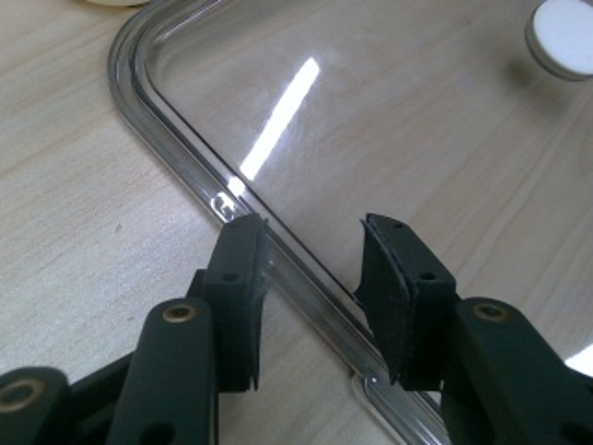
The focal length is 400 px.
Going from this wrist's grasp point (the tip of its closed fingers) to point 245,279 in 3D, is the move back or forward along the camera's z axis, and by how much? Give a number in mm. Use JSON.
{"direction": "back", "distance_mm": 42}

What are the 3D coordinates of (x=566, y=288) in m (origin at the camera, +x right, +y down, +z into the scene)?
(0.095, 0.023, 0.147)

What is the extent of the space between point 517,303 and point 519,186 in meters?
0.048

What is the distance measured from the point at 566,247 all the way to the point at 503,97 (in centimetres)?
6.8

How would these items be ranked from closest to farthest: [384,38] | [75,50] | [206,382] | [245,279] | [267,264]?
[206,382] → [245,279] → [267,264] → [75,50] → [384,38]

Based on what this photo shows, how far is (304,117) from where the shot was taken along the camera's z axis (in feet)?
0.462

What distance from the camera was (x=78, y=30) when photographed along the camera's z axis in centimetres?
12.7

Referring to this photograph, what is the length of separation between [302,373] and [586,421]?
70 millimetres

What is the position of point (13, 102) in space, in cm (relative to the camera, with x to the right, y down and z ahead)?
(-8.2, -3.5, 11.2)

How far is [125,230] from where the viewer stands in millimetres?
108

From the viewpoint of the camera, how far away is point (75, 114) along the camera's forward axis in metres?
0.116

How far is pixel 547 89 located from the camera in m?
0.188

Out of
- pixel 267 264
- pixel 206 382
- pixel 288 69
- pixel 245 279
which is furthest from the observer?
pixel 288 69

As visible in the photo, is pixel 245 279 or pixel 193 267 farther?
pixel 193 267

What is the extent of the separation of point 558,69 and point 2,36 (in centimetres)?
20.3

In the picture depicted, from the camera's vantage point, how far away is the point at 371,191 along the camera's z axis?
0.137 m

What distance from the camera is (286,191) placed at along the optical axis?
0.128 metres

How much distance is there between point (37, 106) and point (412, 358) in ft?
0.396

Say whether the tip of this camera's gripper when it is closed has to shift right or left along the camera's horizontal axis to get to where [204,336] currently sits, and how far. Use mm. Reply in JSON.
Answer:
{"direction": "left", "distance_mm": 17}

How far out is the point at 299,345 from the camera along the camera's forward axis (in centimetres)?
10.9

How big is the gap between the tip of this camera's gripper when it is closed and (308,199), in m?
0.021

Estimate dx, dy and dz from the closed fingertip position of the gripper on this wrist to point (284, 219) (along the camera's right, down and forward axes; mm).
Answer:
(-7, -8, 10)

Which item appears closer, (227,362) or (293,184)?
(227,362)

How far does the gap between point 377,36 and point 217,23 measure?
0.218 feet

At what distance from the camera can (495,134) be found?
0.166 meters

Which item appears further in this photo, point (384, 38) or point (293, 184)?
point (384, 38)

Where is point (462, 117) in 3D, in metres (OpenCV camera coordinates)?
(0.066, -0.042, 0.164)
